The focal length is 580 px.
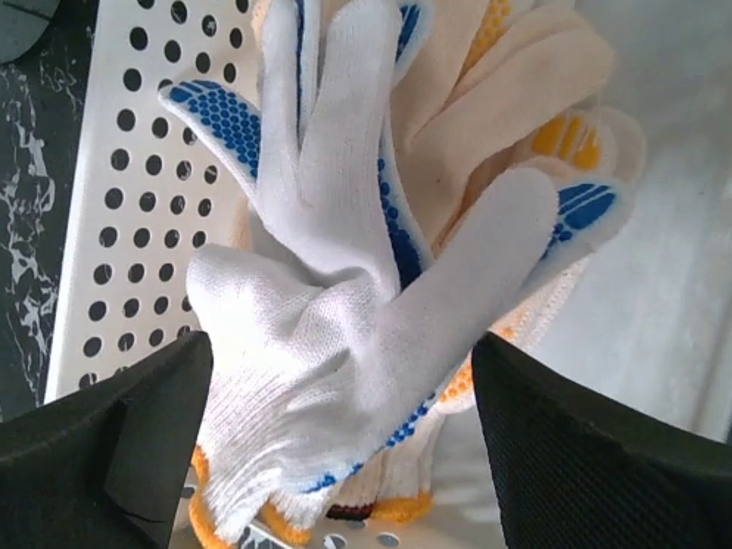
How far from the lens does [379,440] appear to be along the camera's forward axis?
153 millimetres

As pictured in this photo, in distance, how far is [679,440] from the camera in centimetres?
8.0

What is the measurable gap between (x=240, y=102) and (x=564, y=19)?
0.379 ft

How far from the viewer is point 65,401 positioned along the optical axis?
94 mm

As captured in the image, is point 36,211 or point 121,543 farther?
point 36,211

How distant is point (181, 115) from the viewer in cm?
20.6

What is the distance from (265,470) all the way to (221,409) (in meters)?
0.036

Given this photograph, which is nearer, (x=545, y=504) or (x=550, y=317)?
(x=545, y=504)

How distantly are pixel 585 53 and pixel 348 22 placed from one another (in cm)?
7.5

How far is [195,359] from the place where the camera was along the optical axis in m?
0.132

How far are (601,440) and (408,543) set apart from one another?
162 millimetres

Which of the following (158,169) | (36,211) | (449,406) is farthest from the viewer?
(36,211)

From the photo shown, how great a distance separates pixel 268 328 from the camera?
189 mm

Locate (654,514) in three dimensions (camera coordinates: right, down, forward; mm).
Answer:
(31, 26, 63)

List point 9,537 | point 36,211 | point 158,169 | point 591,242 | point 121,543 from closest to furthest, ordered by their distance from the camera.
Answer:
point 9,537, point 121,543, point 591,242, point 158,169, point 36,211

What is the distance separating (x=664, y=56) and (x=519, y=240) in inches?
3.95

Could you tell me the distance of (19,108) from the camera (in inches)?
14.10

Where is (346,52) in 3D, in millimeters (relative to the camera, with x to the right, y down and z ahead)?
(-6, -71, 183)

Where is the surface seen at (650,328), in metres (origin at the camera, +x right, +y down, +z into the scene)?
(0.095, 0.018, 0.194)

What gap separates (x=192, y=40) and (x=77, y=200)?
3.11 inches

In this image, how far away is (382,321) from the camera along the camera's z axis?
161 millimetres

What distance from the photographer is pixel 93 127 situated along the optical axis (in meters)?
0.205

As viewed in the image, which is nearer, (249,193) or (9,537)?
(9,537)
